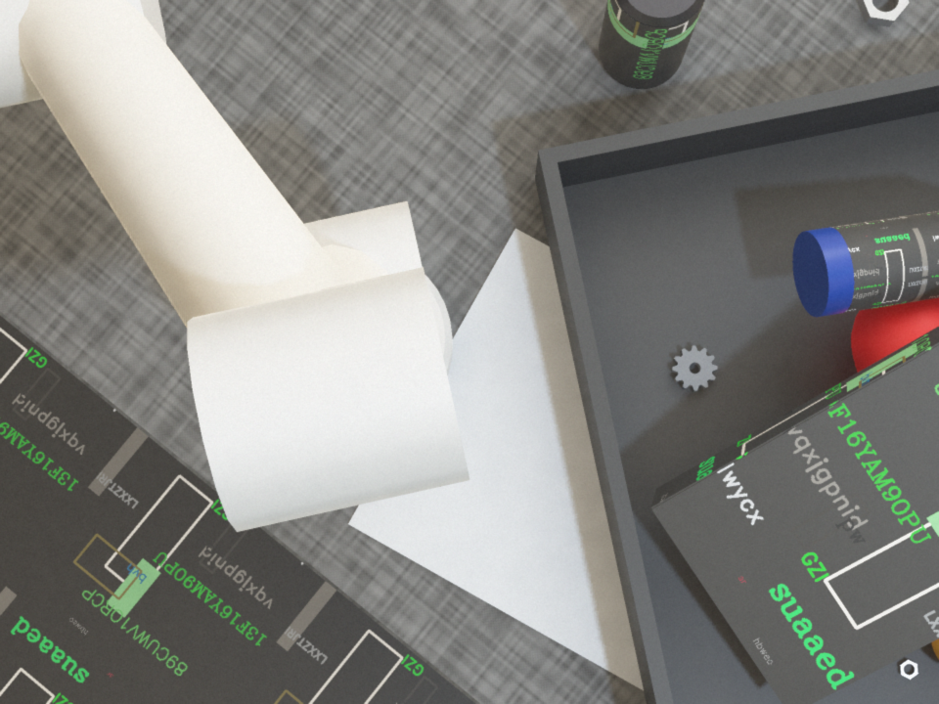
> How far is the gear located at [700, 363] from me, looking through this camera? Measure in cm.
107.6 cm
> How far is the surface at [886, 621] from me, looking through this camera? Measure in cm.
99.1 cm
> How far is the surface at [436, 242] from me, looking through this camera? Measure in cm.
110.1 cm
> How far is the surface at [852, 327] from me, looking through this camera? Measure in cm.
108.7 cm
